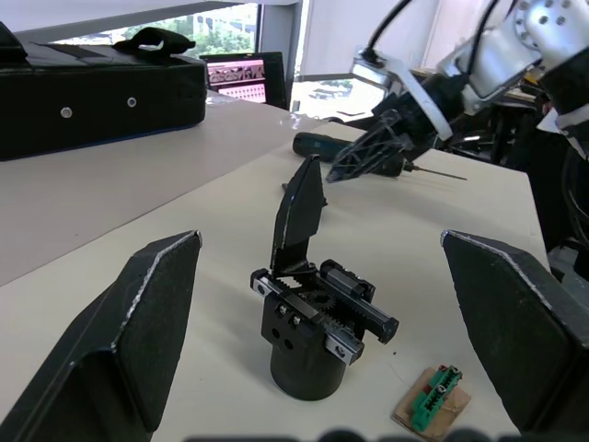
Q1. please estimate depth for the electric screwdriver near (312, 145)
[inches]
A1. Approx. 21.1 inches.

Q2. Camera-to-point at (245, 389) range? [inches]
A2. Approx. 8.3 inches.

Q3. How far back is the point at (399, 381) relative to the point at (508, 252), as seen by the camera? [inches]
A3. Approx. 6.1 inches.

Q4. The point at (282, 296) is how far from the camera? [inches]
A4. Approx. 7.8 inches.

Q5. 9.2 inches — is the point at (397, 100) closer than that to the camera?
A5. Nope.

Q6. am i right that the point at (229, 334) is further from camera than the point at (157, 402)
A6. Yep.

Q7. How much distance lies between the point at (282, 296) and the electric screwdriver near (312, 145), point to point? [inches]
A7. Approx. 14.5 inches.

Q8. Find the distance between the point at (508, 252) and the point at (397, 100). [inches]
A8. Approx. 11.0 inches.

